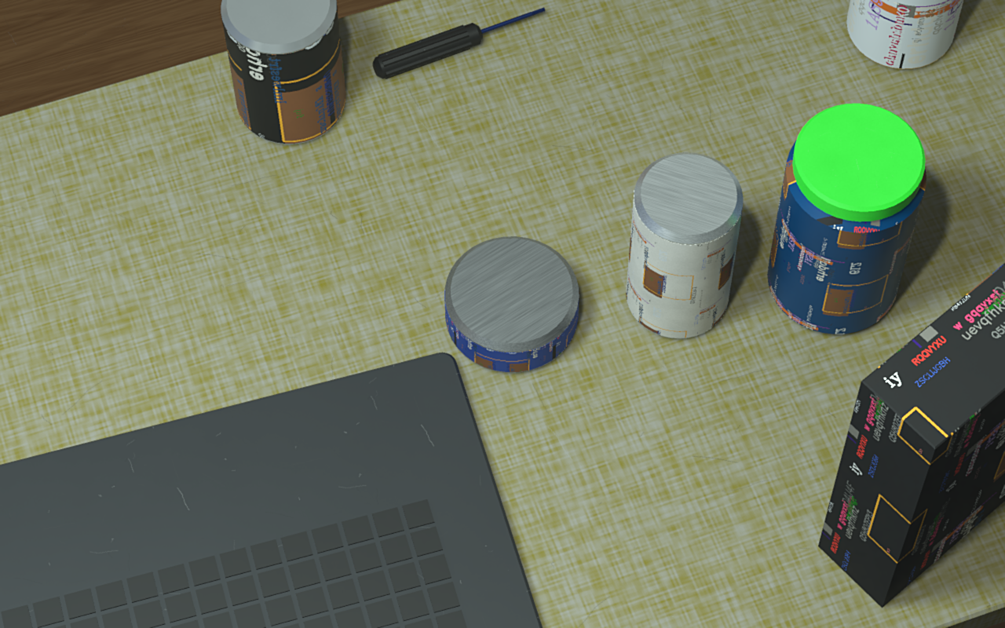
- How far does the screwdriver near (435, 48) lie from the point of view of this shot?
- The depth is 1.64 metres.
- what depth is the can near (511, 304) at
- About 1.52 metres.
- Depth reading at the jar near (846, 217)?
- It's roughly 1.43 metres from the lens.
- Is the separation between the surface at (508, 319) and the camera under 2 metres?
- yes
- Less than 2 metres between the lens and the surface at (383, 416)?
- yes
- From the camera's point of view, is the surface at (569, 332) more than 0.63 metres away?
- yes
